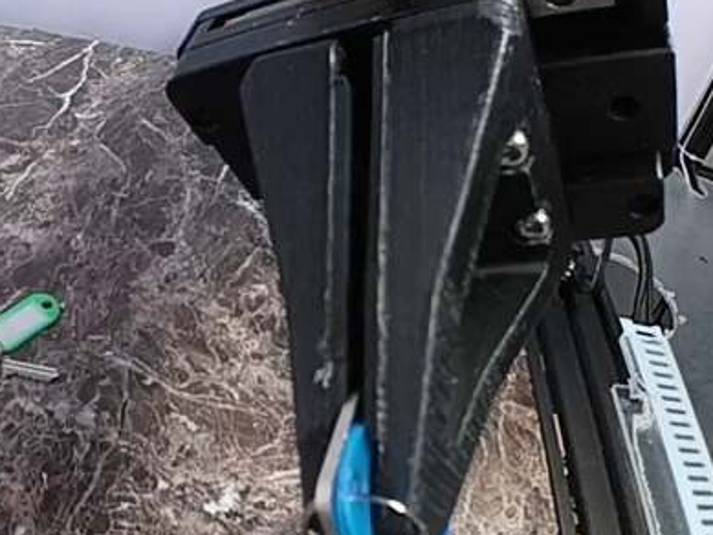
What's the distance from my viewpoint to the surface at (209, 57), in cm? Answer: That's 11.5 centimetres.
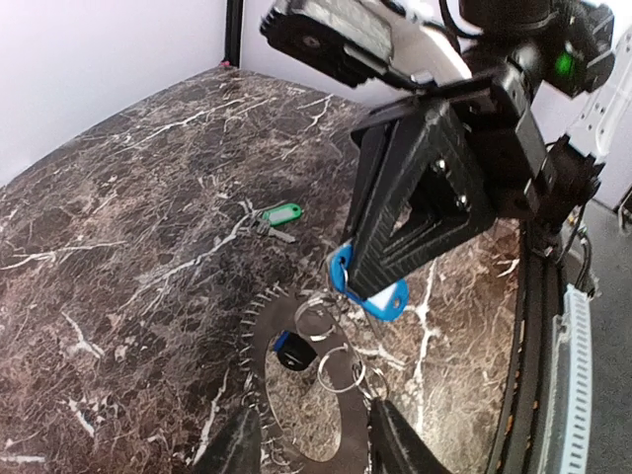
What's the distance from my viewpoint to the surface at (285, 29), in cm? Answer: That's 11.8 centimetres.
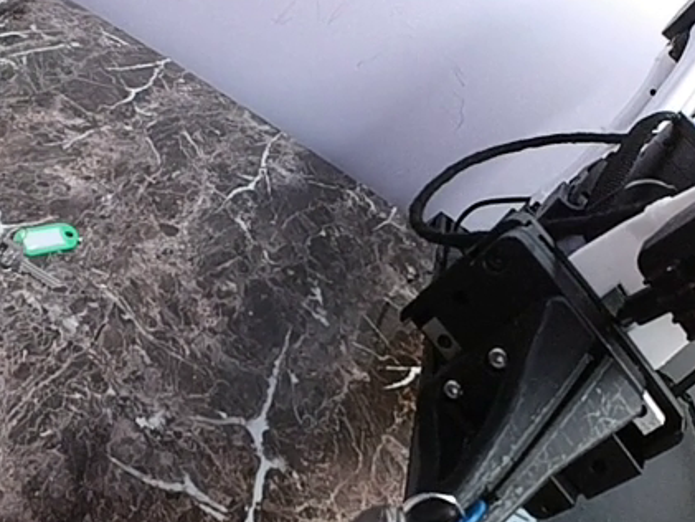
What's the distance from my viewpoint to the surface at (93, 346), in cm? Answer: That's 31.3 centimetres.
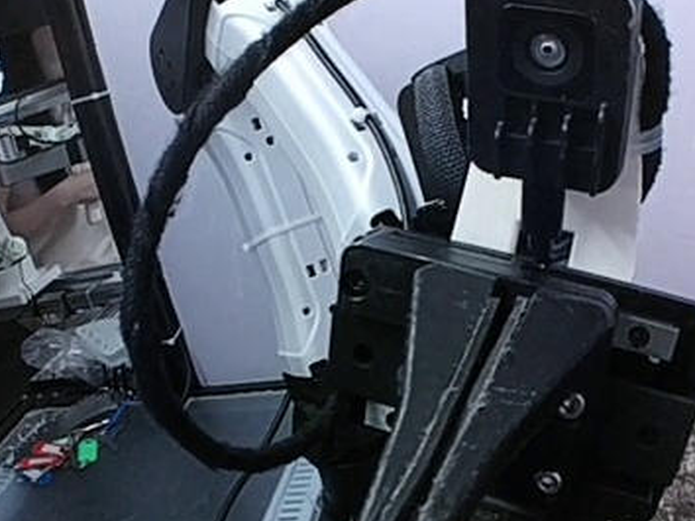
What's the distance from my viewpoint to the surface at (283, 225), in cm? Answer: That's 43.5 centimetres.
